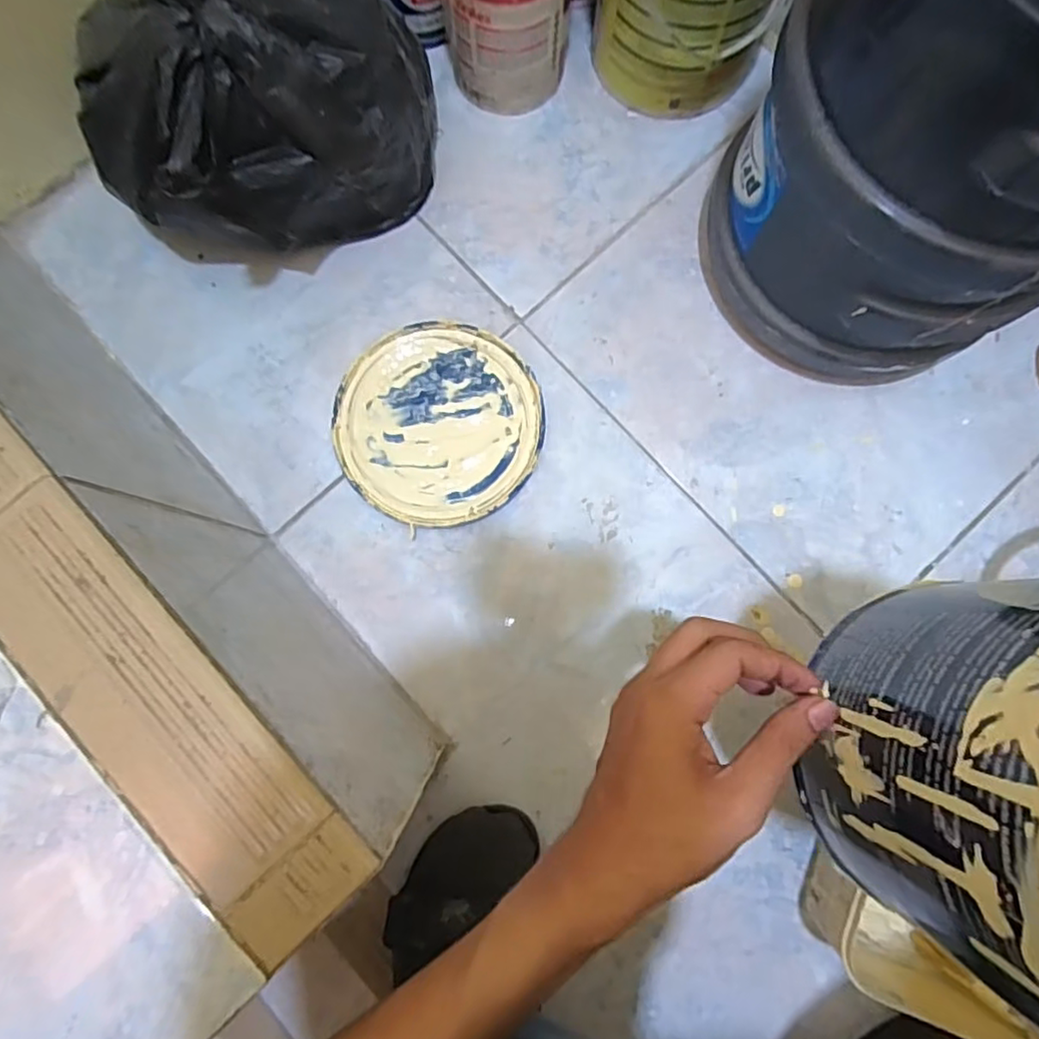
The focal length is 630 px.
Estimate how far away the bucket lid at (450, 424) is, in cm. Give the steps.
Endpoints: (331, 422), (545, 422)
Real size ≈ 18.8 cm
Size in pixels = 545 - 331 = 214 px
Depth = focal length · real size / size in pixels = 630 · 18.8 / 214 = 55.3 cm
